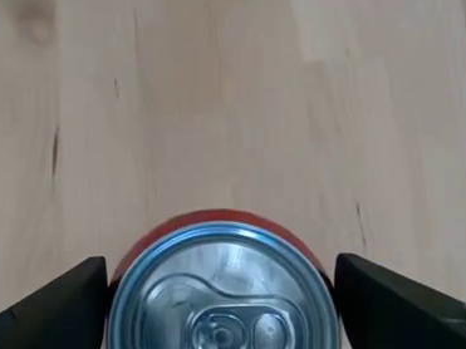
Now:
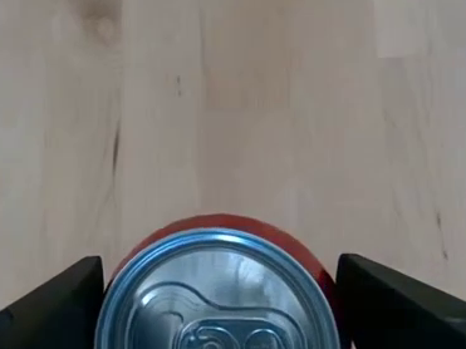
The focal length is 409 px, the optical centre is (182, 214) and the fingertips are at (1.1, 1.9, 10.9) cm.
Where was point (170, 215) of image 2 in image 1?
[116, 214]
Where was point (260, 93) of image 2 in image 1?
[194, 96]
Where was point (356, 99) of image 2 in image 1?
[281, 102]
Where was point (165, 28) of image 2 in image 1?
[99, 31]
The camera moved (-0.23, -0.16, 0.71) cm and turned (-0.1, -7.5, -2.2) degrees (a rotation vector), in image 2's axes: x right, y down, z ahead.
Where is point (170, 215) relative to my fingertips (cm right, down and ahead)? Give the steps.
Match in image 1: (116, 214)
Lens distortion: small
Without the rotation = (116, 214) rotated by (0.1, 7.5, 2.2) degrees = (170, 212)
Shift in y = 212 − 215 = -3 px, too small to triangulate
Depth by eye ≈ 20.2 cm
Right of the camera = (x − centre x) × depth / focal length = (170 − 182) × 20.2 / 409 = -0.6 cm
Down from the camera = (y − centre y) × depth / focal length = (215 − 214) × 20.2 / 409 = 0.0 cm
From the fingertips = (right, down, depth) − fingertips = (-0.6, 0.0, 20.2) − (1.1, 1.9, 10.9) = (-1.7, -1.9, 9.3) cm
Between the fingers? no
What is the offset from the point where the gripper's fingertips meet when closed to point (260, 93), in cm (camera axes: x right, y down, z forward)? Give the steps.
Match in image 1: (194, 96)
Lens distortion: small
Without the rotation = (194, 96) rotated by (0.1, 7.5, 2.2) degrees = (253, 95)
Shift in x = 253 − 260 = -7 px, too small to triangulate
Depth by eye ≈ 20.1 cm
Right of the camera = (x − centre x) × depth / focal length = (260 − 182) × 20.1 / 409 = 3.8 cm
Down from the camera = (y − centre y) × depth / focal length = (93 − 214) × 20.1 / 409 = -5.9 cm
From the fingertips = (right, down, depth) − fingertips = (3.8, -5.9, 20.1) − (1.1, 1.9, 10.9) = (2.7, -7.8, 9.2) cm
Between the fingers? no
